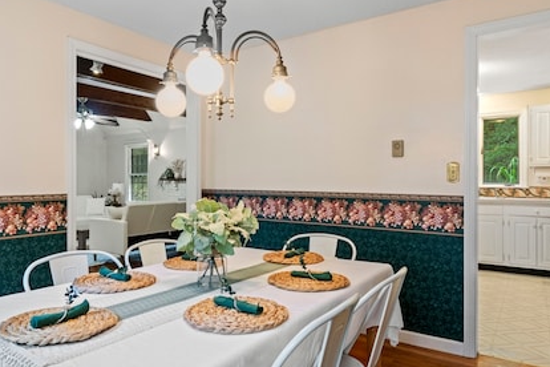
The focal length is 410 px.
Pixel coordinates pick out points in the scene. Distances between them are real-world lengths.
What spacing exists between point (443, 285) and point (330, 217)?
3.09ft

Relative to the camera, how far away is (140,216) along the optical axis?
6.11 m

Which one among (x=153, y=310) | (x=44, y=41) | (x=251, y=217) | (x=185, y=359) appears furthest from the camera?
(x=44, y=41)

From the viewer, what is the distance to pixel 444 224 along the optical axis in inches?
118

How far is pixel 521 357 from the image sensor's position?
2927mm

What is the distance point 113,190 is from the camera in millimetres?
9402

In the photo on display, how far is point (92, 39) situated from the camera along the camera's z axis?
3002 mm

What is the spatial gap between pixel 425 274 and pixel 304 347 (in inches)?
78.3

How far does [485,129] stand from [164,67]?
4.51 metres

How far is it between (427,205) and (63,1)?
292 cm

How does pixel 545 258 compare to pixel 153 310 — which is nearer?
pixel 153 310

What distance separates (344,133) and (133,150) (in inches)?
291

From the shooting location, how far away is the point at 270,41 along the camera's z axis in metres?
1.95

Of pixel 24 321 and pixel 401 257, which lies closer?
pixel 24 321

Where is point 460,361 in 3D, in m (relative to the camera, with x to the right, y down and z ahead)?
(1.20, 1.16, 2.84)

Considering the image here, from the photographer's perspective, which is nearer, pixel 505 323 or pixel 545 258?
pixel 505 323

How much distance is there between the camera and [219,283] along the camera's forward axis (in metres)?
1.83

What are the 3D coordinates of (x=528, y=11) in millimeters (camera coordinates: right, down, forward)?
(1584, -1087, 2768)

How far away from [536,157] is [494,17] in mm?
3296

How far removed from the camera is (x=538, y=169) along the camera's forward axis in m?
5.56

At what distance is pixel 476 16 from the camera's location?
2.91 meters

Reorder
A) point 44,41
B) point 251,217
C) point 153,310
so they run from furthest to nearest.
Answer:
point 44,41 → point 251,217 → point 153,310

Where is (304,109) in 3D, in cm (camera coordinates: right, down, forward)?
(24, -63, 358)
